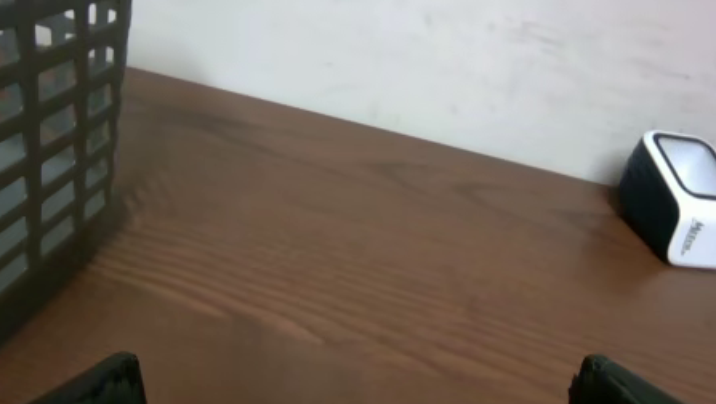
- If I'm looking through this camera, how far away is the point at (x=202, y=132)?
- 52.7 centimeters.
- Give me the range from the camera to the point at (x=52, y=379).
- 26.4 centimeters.
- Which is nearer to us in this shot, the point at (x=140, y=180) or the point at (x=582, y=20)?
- The point at (x=140, y=180).
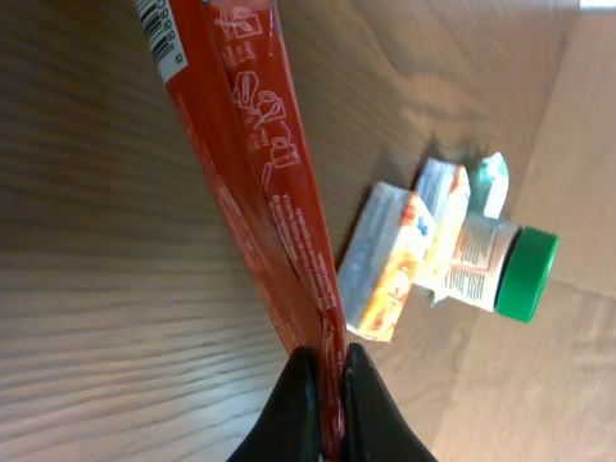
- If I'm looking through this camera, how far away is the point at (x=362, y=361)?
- 7.8 centimeters.
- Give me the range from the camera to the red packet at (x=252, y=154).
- 7.3 centimeters.
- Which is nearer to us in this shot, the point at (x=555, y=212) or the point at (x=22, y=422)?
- The point at (x=22, y=422).
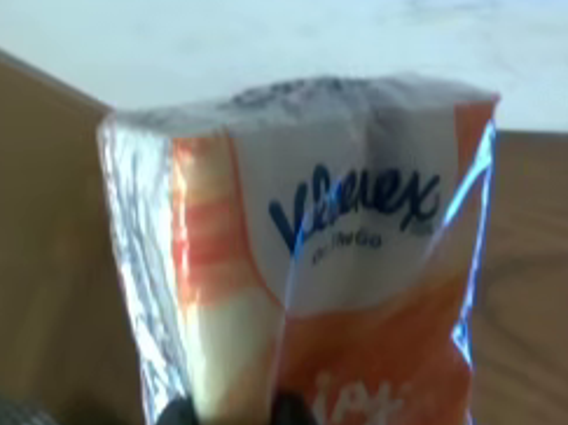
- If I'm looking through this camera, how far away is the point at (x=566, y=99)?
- 42.4 centimeters.
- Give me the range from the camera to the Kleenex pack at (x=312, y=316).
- 9.2 centimeters.
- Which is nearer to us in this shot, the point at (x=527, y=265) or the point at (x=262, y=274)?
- The point at (x=262, y=274).
